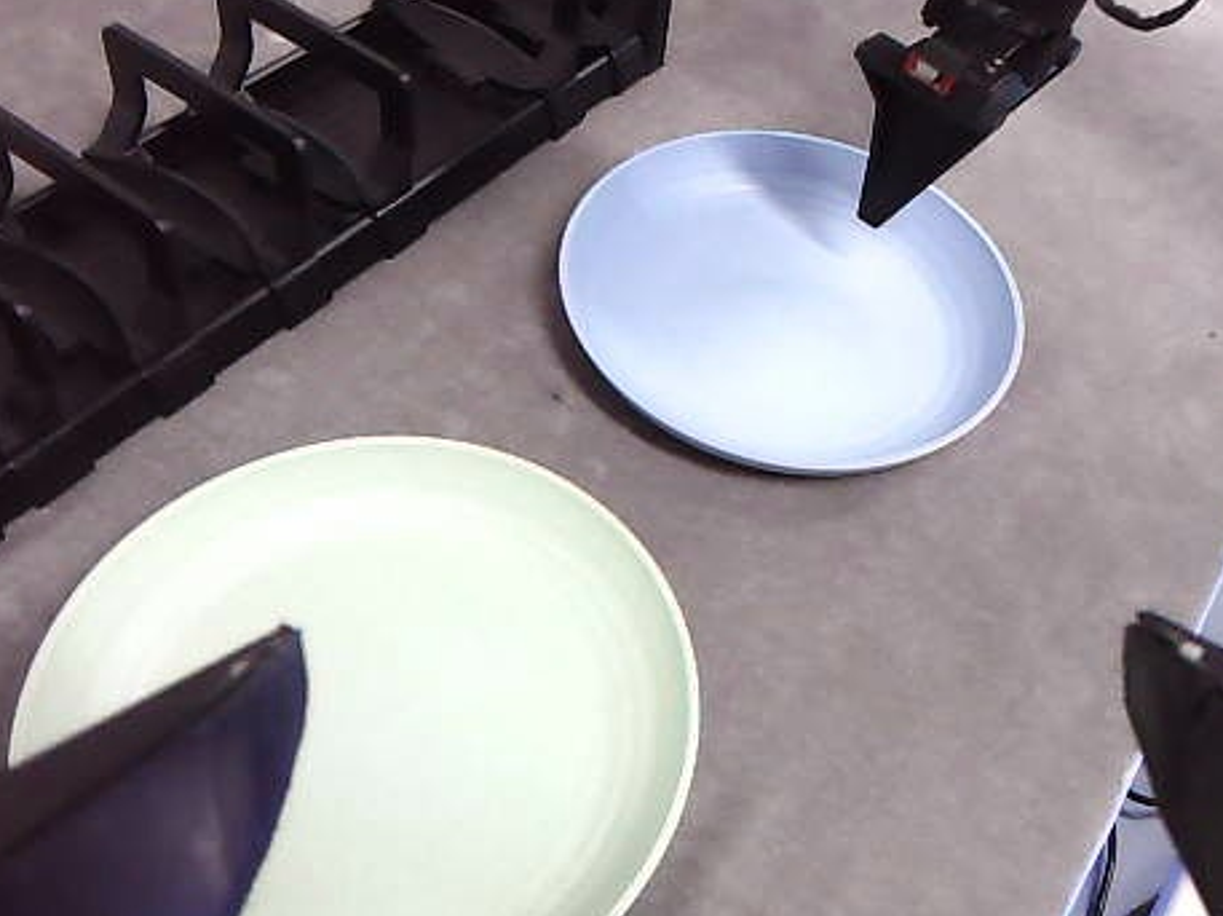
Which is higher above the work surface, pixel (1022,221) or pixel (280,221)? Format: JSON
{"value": "pixel (280,221)"}

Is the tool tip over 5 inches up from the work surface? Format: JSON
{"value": true}

